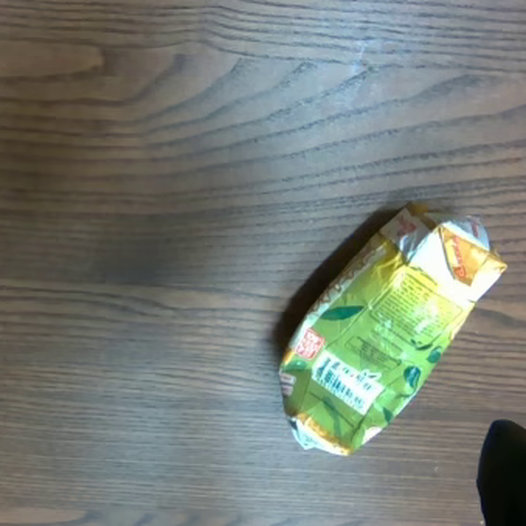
- how far to the green packet at (382, 323) from the fingertips
Give it in m.
= 0.173
